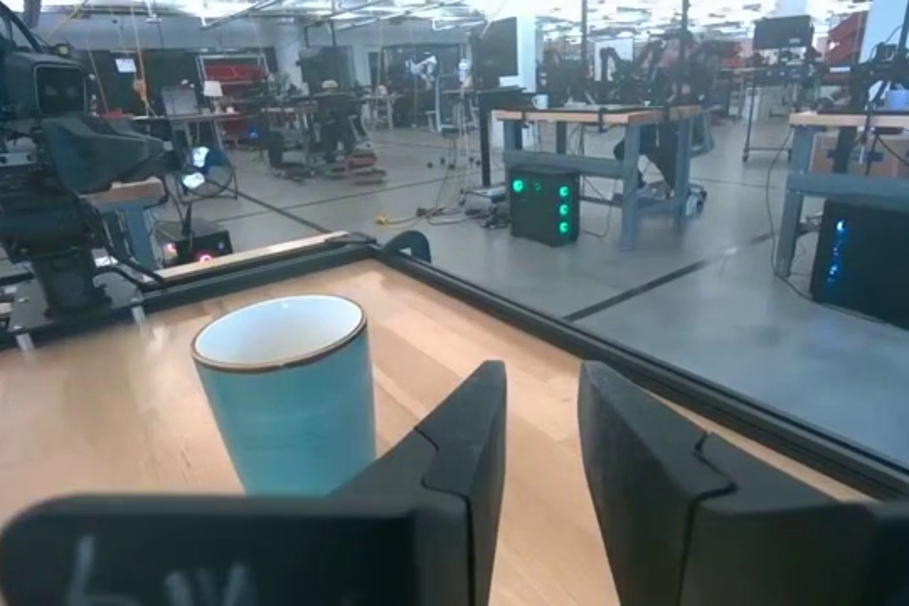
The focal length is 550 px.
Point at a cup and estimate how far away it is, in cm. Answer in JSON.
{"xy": [281, 356], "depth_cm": 27.0}
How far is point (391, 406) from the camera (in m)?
0.440
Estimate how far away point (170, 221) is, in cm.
300.2
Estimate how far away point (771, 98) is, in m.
3.908
